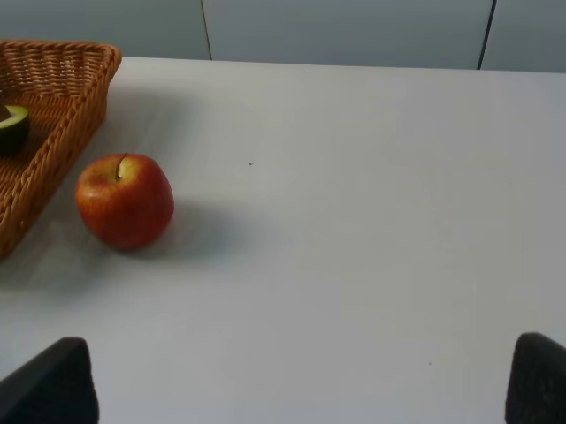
Input: Find the wicker basket. Give the pixel, then the depth in centimeters.
Output: (62, 98), 62 cm
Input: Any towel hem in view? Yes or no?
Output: no
Input: Give a pixel on a red apple, and its distance along the optical axis in centimeters.
Output: (125, 200), 43 cm
